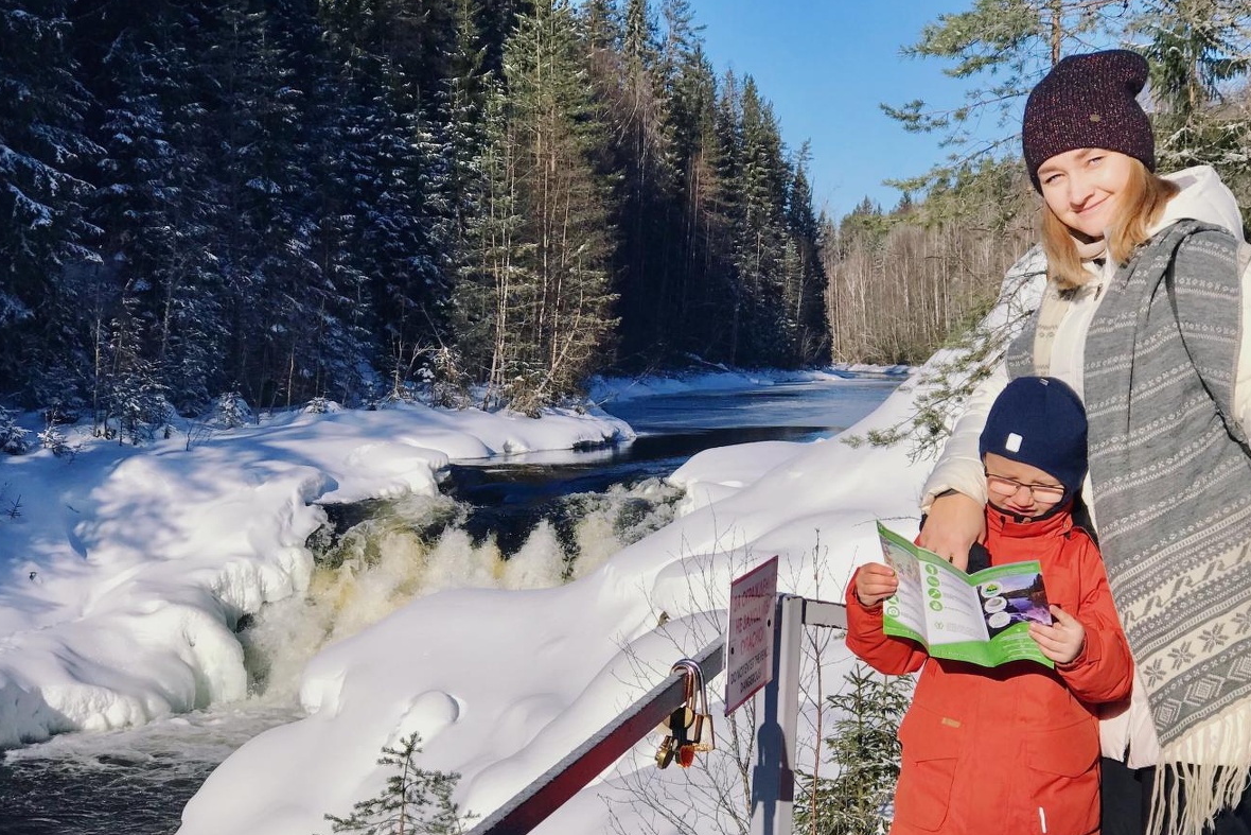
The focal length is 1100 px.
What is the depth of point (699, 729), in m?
1.885
